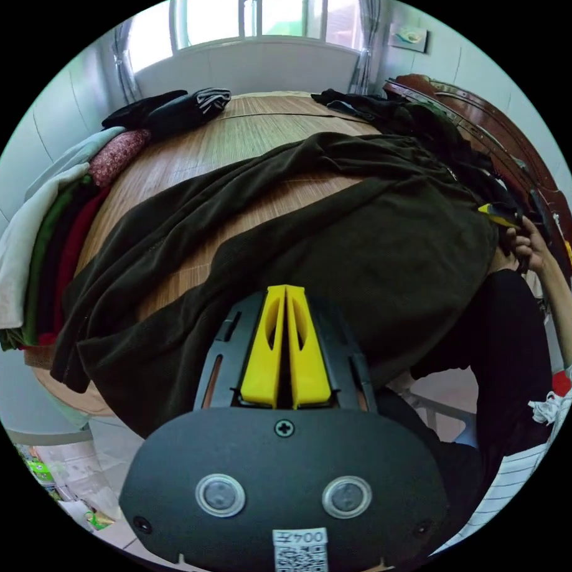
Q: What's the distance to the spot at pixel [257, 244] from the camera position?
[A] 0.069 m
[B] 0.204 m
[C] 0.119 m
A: B
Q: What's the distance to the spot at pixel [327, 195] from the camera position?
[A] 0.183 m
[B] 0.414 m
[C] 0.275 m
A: C
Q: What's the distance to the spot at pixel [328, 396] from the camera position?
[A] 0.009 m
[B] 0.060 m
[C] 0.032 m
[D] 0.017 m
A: B
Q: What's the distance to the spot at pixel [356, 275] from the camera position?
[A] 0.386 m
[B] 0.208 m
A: B
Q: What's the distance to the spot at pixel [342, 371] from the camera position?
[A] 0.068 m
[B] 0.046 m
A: A
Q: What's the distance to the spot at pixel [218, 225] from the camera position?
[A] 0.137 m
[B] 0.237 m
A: B
